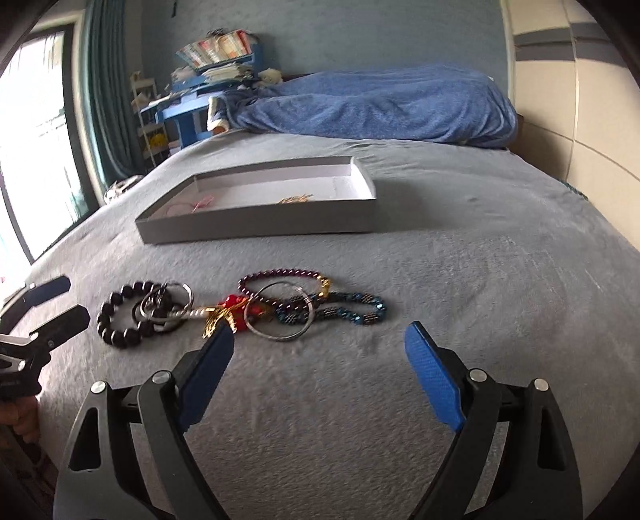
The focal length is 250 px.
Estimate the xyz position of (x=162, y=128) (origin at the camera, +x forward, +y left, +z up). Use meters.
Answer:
(1.716, 1.444, 1.256)

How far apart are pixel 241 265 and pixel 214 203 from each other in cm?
18.4

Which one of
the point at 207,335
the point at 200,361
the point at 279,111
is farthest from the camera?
the point at 279,111

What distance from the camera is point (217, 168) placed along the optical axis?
553mm

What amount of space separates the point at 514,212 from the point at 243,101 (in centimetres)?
120.3

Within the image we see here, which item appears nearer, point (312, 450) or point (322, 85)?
point (312, 450)

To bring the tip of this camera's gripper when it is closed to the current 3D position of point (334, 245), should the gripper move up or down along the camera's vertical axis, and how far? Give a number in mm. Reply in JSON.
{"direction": "up", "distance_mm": 53}

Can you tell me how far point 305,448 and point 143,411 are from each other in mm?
79

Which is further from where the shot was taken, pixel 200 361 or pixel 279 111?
pixel 279 111

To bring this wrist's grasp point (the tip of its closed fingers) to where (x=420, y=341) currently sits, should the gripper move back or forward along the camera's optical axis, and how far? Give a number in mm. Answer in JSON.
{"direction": "back", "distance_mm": 34}

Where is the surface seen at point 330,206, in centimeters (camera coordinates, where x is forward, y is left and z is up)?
(23.4, -1.3, 5.4)

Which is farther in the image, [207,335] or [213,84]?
[213,84]

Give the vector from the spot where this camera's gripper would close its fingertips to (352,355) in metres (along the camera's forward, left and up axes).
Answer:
(0.010, -0.020, -0.019)

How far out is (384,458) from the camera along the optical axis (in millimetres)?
86

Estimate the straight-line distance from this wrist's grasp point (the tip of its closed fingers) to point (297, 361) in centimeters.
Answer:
2.7

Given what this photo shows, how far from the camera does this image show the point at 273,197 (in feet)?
1.140

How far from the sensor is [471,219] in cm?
27.0

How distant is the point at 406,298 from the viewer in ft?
0.572

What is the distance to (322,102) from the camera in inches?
35.71

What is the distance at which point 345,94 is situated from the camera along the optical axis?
955 millimetres

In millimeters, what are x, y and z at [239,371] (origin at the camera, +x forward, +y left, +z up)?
(133, 46, -65)

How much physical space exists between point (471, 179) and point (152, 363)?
0.562 m

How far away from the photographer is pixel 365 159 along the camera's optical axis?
0.512m

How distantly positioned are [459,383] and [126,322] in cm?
23.8

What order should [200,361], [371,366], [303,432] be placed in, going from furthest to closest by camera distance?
[371,366]
[303,432]
[200,361]

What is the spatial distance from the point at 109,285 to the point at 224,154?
602 mm

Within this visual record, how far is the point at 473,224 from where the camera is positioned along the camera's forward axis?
261 millimetres
